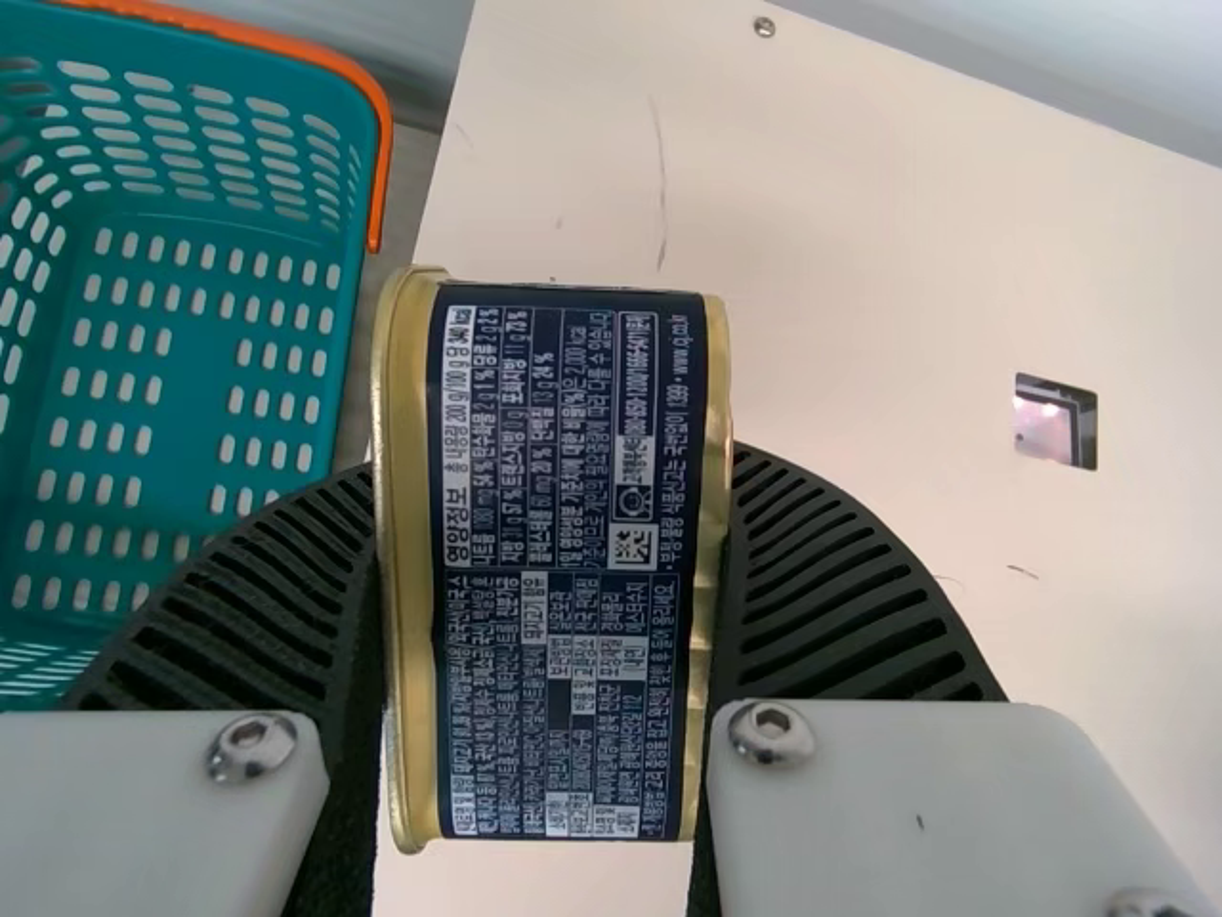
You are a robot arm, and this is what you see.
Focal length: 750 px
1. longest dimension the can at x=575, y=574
Looks like 82 mm.
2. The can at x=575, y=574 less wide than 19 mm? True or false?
False.
